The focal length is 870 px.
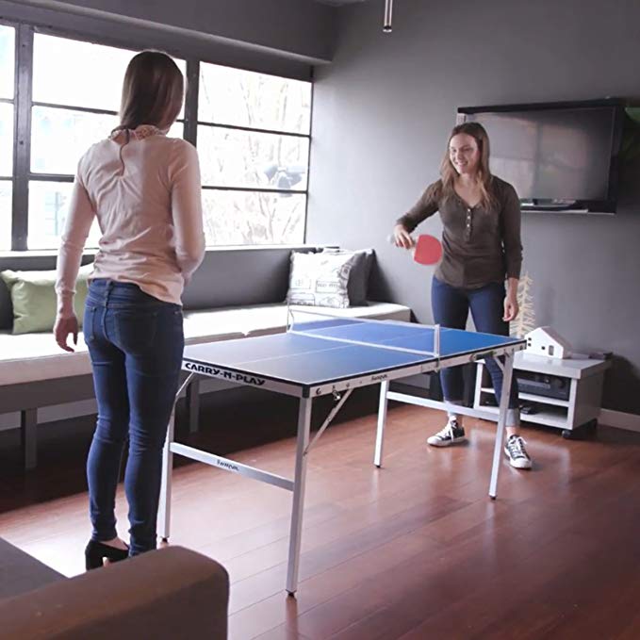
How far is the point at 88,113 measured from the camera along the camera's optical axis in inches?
183

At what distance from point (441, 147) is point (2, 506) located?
3393 mm

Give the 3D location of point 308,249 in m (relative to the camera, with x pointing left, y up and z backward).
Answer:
(0.08, 0.47, -5.87)

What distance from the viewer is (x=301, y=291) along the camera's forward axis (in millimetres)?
5602

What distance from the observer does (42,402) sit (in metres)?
3.60

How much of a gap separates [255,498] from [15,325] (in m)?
1.50

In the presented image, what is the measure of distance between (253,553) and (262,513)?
14.2 inches

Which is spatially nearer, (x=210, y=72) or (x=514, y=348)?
(x=514, y=348)

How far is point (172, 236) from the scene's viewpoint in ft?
7.54

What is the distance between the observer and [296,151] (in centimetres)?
599

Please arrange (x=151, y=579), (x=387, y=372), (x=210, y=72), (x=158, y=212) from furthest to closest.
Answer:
(x=210, y=72) > (x=387, y=372) > (x=158, y=212) > (x=151, y=579)

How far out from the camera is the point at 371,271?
5801 millimetres

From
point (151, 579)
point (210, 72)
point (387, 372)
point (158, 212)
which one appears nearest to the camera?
point (151, 579)

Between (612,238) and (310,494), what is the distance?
7.69 ft

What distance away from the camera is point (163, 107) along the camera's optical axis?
2264 mm

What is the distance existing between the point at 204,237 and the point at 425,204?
184cm

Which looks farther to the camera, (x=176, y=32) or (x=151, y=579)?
(x=176, y=32)

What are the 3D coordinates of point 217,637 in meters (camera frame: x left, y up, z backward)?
(0.14, -0.43, -1.19)

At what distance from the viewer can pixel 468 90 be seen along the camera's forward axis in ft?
17.1

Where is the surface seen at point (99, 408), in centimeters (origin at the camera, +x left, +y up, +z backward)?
(62, -25, -244)

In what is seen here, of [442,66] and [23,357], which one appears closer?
[23,357]

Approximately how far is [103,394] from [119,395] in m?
0.05

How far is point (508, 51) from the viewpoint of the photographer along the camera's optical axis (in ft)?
16.5
